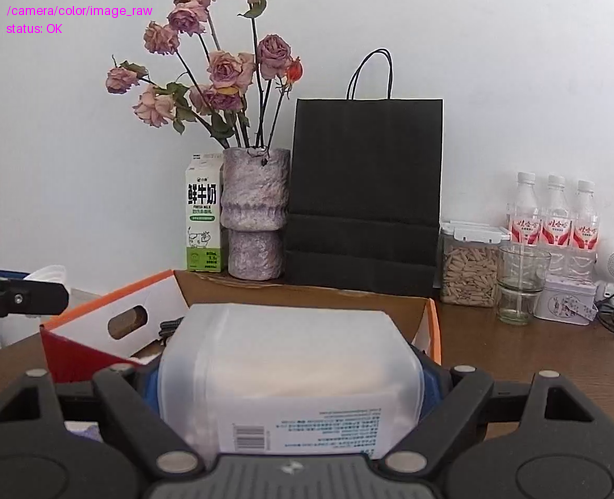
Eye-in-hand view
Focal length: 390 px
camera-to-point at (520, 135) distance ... 61 centimeters
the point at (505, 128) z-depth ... 61 centimeters
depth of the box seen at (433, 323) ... 34 centimeters
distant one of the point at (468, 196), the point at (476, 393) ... the point at (468, 196)
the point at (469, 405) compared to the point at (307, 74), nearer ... the point at (469, 405)
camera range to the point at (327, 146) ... 63 centimeters
